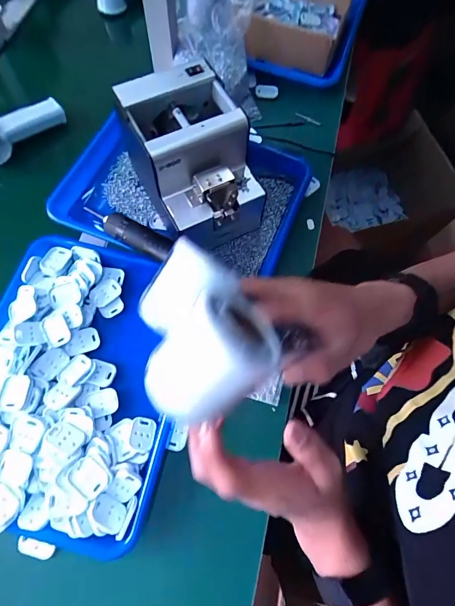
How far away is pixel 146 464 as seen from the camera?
38.9 cm

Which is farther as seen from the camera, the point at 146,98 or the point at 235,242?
the point at 235,242

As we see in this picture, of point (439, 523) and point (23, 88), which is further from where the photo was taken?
point (23, 88)

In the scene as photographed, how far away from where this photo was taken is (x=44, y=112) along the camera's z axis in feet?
1.790

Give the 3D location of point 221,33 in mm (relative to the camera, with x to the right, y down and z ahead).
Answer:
(-11, -467, 608)

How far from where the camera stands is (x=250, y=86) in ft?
2.088

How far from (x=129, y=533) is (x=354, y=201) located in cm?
120.4

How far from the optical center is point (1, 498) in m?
0.359

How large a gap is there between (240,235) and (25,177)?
42.3cm

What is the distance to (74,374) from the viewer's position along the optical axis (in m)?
0.421

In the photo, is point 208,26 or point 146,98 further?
point 208,26

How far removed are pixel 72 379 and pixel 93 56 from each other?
66.0cm

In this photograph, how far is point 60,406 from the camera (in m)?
0.401

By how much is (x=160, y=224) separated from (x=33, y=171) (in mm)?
302

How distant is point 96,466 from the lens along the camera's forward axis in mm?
372

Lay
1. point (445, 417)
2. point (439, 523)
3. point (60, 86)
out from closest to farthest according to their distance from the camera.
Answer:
point (439, 523) → point (445, 417) → point (60, 86)

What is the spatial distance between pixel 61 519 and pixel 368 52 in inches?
54.42

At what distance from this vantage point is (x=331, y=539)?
0.287 m

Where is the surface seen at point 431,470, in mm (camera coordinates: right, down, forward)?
(146, 120, 250)

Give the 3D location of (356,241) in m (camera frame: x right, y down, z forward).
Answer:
(0.327, -0.156, 0.890)

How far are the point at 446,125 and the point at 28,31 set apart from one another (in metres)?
1.697

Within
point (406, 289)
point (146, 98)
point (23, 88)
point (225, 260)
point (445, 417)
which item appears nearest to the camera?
point (445, 417)

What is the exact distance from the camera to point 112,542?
1.165 feet
